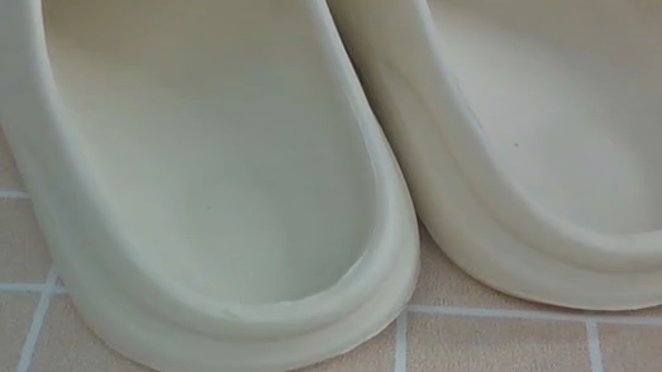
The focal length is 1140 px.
- farther target (the point at (x=360, y=247), the point at (x=80, y=14)): the point at (x=80, y=14)
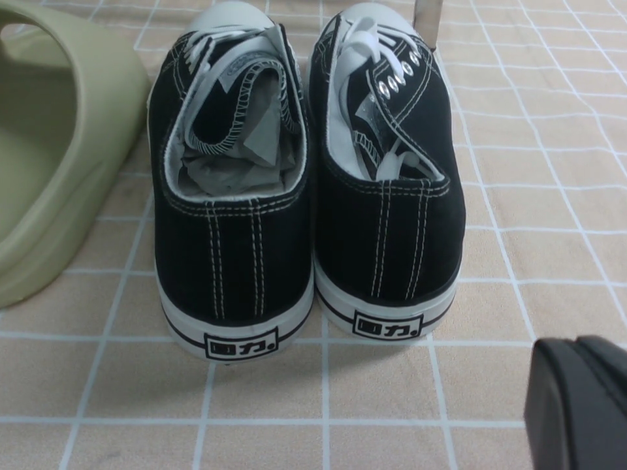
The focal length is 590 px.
- farther target (the point at (x=241, y=185), the point at (x=342, y=172)): the point at (x=241, y=185)
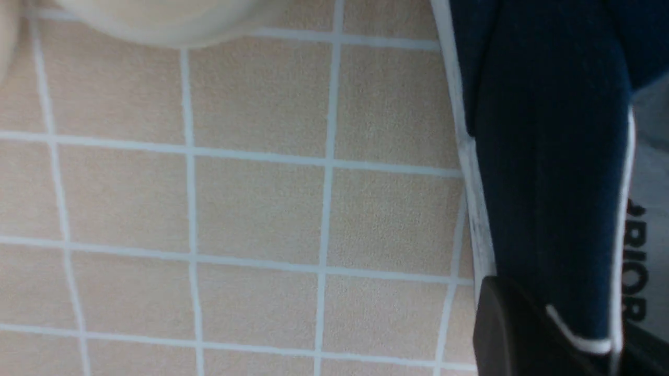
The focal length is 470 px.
- farther target (the point at (x=369, y=344), the point at (x=359, y=118)): the point at (x=369, y=344)
